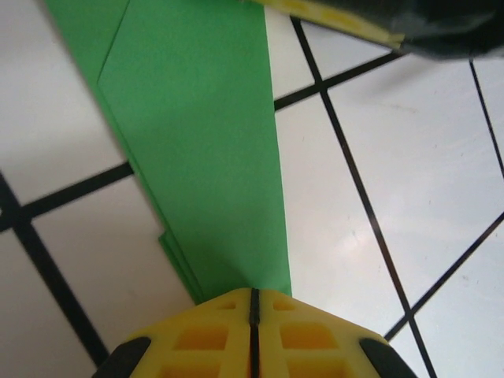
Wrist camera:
**Question:** What two moves in the plane at right angles to the fingers would put the TCP in line with the green sheet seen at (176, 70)?
**Answer:** Left 2.3 centimeters / up 6.4 centimeters.

